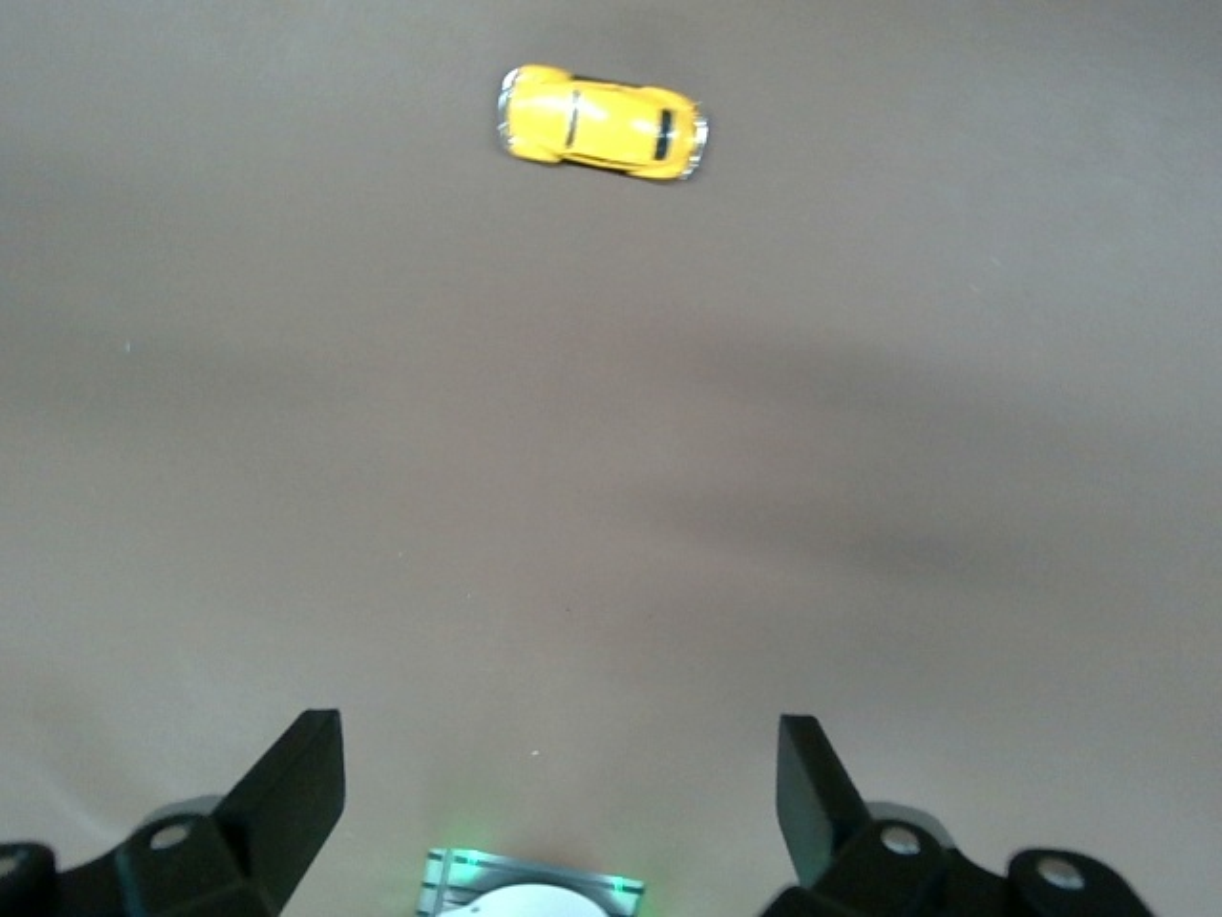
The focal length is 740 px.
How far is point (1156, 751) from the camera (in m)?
0.59
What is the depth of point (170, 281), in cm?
45.5
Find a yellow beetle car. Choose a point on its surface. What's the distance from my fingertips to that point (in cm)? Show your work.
Where the fingertips would meet: at (567, 730), depth: about 16.4 cm
Yellow beetle car: at (642, 132), depth: about 39.1 cm
Ahead = object depth - fingertip depth = 39.1 - 16.4 = 22.7 cm
Right of the fingertips: about 2.5 cm
Down from the fingertips: about -23.4 cm
Straight-line distance = sqrt(ahead^2 + right^2 + down^2) = sqrt(22.7^2 + 2.5^2 + (-23.4)^2) = 32.7 cm
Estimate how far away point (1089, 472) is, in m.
0.50
